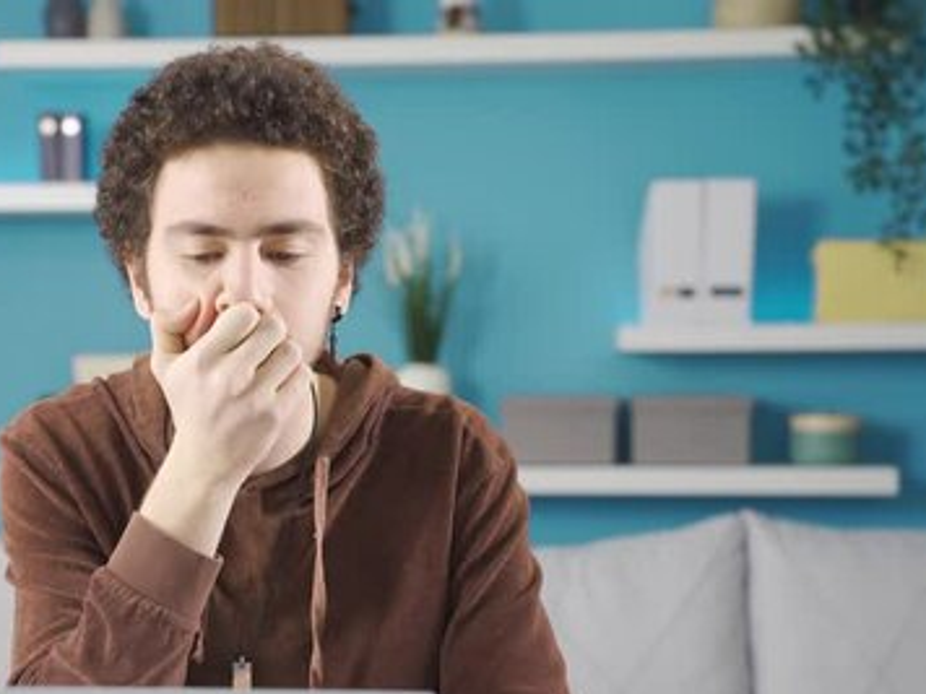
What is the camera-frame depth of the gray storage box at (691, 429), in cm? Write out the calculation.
Edge pixels: (629, 429), (753, 429)
Physical size parallel to the image plane ≈ 25.2 cm
Size in the image = 753 − 629 = 124 px
Focal length ≈ 1590 px
Distance from the camera = focal length × physical size ÷ size in the image = 1590 × 25.2 ÷ 124 = 323.1 cm
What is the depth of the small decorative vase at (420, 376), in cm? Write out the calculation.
Edge pixels: (395, 374), (451, 381)
Physical size parallel to the image plane ≈ 11.7 cm
Size in the image = √((451 − 395)² + (381 − 374)²) = 56 px
Distance from the camera = focal length × physical size ÷ size in the image = 1590 × 11.7 ÷ 56 = 332.2 cm
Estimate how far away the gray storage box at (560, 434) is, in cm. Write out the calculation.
Edge pixels: (500, 429), (621, 429)
Physical size parallel to the image plane ≈ 24.8 cm
Size in the image = 621 − 500 = 121 px
Distance from the camera = focal length × physical size ÷ size in the image = 1590 × 24.8 ÷ 121 = 325.9 cm
